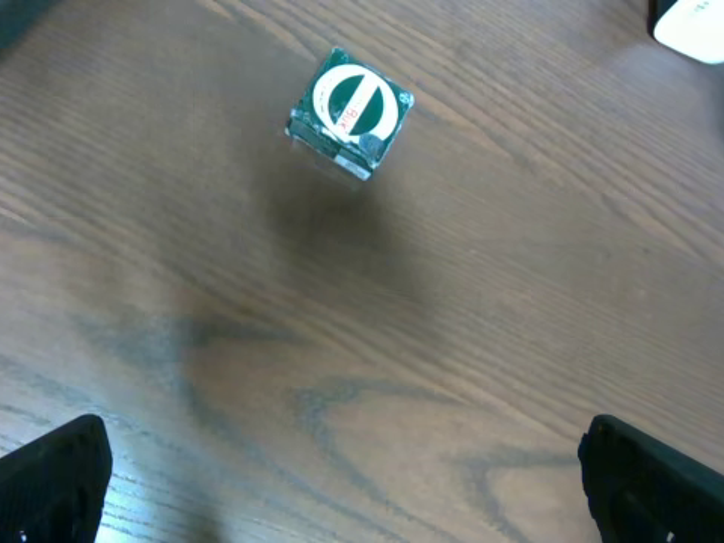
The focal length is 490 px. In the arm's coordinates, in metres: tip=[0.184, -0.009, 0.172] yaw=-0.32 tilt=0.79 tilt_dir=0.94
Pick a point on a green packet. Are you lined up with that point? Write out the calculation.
Green packet: at (349, 112)
Spot straight below the gripper: (239, 425)
Error right in the image ≈ 0.051 m
Error up in the image ≈ 0.183 m
Image right, in the arm's axes = (cos(yaw), sin(yaw)) = (cos(-0.32), sin(-0.32)) = (0.949, -0.315)
Image up, in the arm's axes = (-sin(yaw), cos(yaw)) = (0.315, 0.949)
Move = error right × image right + error up × image up = 0.051 × (0.949, -0.315) + 0.183 × (0.315, 0.949) = (0.106, 0.158) m
New position = tip + move = (0.184, -0.009) + (0.106, 0.158) = (0.290, 0.149) m
Distance to move = √(0.106² + 0.158²) = 0.190 m
Lined up (within 0.02 m)? 0.190 ≥ 0.02, so no
